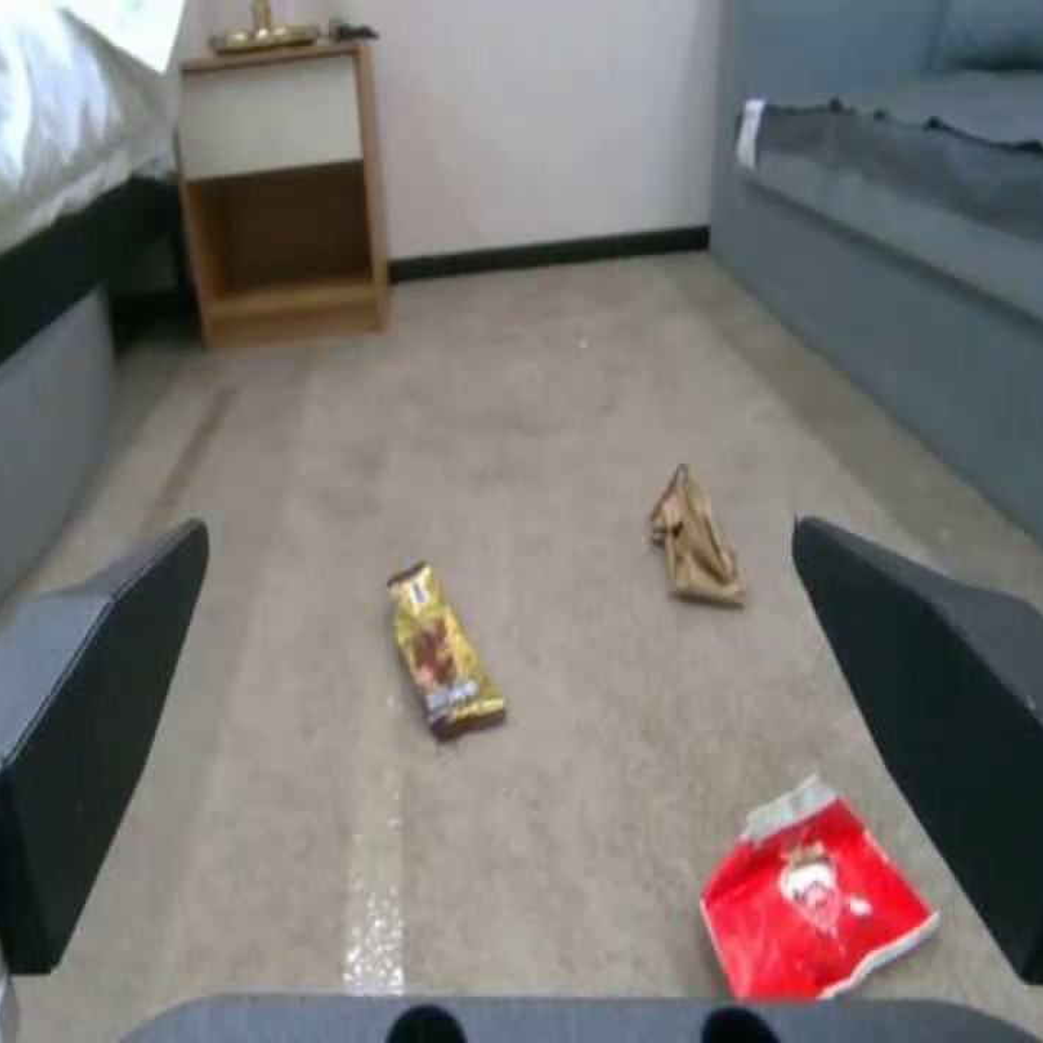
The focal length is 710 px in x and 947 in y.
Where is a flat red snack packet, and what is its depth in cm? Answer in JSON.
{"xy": [813, 901], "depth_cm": 45.4}
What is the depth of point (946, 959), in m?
0.460
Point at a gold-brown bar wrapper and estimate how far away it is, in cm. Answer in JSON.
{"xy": [445, 669], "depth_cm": 69.3}
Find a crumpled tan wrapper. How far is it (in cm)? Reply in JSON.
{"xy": [696, 539], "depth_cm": 78.8}
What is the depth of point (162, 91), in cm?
124.1
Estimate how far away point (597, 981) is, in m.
0.472
